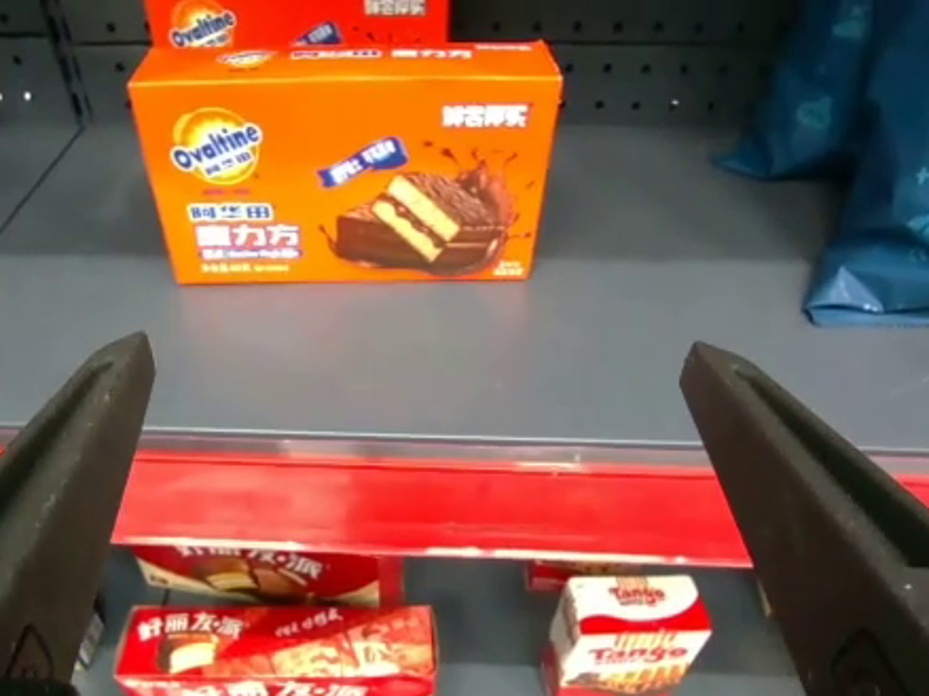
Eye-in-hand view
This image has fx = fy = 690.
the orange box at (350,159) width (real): 3.9 inches
